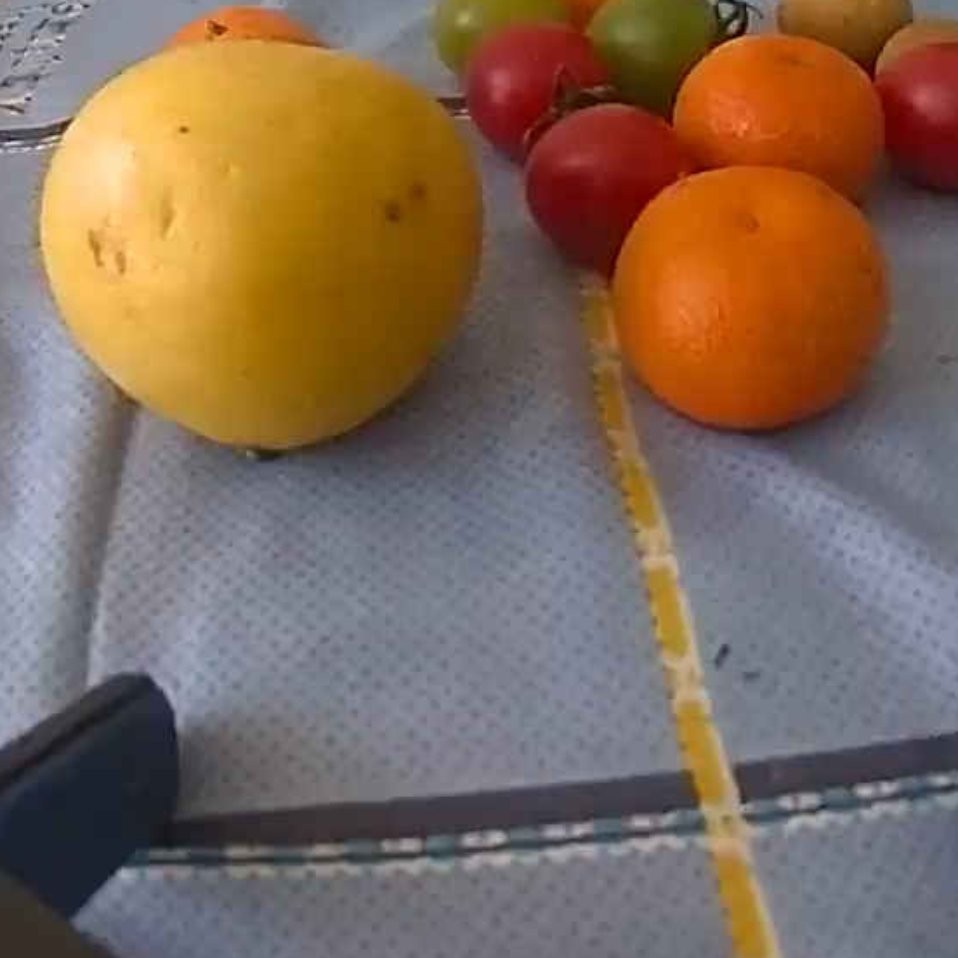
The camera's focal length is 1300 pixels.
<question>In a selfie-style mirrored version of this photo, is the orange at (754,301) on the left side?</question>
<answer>yes</answer>
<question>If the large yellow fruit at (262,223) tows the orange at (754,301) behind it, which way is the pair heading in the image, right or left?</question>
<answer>left</answer>
